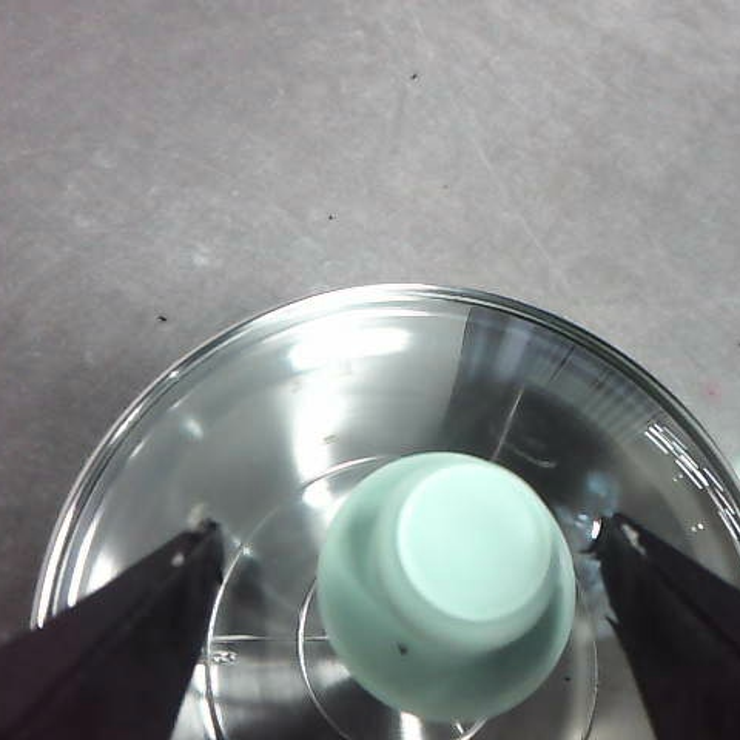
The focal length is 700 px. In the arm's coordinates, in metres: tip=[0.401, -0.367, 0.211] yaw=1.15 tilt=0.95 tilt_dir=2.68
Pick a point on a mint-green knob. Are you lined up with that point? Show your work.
Mint-green knob: at (449, 578)
Spot straight below the gripper: (418, 539)
Gap right in the image ≈ 0.005 m
Gap up in the image ≈ -0.009 m
Image right, in the arm's axes = (cos(yaw), sin(yaw)) = (cos(1.15), sin(1.15)) = (0.408, 0.913)
Image up, in the arm's axes = (-sin(yaw), cos(yaw)) = (-0.913, 0.408)
Move = gap right * image right + gap up * image up = 0.005 * (0.408, 0.913) + (-0.009) * (-0.913, 0.408) = (0.010, 0.001) m
New position = tip + move = (0.401, -0.367) + (0.010, 0.001) = (0.411, -0.366) m
Distance to move = sqrt(0.010^2 + 0.001^2) = 0.010 m
Lined up (within 0.02 m)? 0.010 < 0.02, so yes
